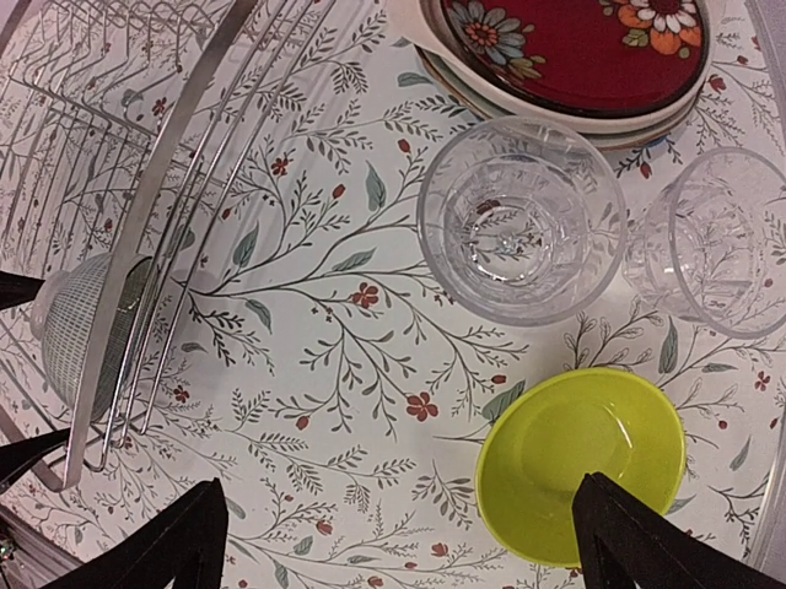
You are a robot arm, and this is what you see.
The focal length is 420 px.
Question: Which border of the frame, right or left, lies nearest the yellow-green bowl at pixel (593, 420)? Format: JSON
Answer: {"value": "right"}

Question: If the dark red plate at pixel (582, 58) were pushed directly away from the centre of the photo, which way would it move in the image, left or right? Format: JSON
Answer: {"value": "right"}

